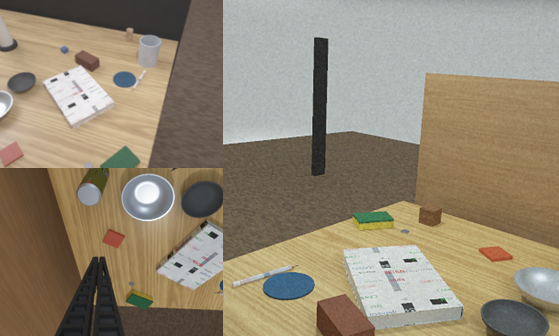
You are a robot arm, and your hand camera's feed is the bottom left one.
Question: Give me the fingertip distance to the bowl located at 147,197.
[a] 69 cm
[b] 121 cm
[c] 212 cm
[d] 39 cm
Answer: d

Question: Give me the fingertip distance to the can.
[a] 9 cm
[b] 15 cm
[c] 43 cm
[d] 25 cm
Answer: d

